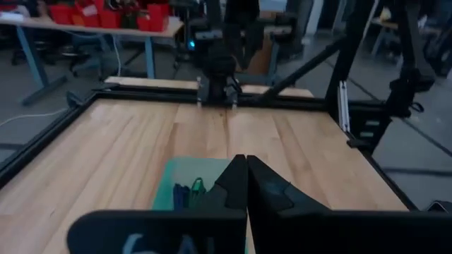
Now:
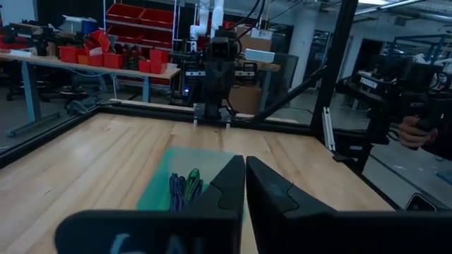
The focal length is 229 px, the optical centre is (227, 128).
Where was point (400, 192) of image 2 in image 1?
[414, 146]
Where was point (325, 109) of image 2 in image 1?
[342, 83]
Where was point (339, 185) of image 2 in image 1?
[351, 180]
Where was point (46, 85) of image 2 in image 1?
[47, 46]
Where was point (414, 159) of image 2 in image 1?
[433, 109]
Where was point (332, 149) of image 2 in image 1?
[347, 130]
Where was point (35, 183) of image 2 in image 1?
[39, 203]
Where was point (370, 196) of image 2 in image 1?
[384, 193]
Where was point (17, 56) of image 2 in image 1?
[9, 20]
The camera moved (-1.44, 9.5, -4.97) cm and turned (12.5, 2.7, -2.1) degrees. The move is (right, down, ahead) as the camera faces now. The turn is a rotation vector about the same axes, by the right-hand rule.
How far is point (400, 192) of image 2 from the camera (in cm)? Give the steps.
In image 1: (414, 146)
Lens distortion: small
Corrected for the turn = (414, 146) rotated by (-12.5, -2.7, 2.1) degrees = (403, 203)
Parallax in y = 203 − 192 = 11 px
Pixels from centre = 203 − 128 = 75 px
Depth = (focal length × move down − pixels from centre × move ahead) / parallax = (229 × 9.5 − 75 × (-4.97)) / 11 = (2175.5 − (-372.75)) / 11 = 2548.25 / 11 = 231.7 cm
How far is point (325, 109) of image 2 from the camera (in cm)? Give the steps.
In image 1: (342, 83)
Lens distortion: small
Corrected for the turn = (342, 83) rotated by (-12.5, -2.7, 2.1) degrees = (328, 138)
Parallax in y = 138 − 109 = 29 px
Pixels from centre = 138 − 128 = 10 px
Depth = (focal length × move down − pixels from centre × move ahead) / parallax = (229 × 9.5 − 10 × (-4.97)) / 29 = (2175.5 − (-49.7)) / 29 = 2225.2 / 29 = 76.7 cm
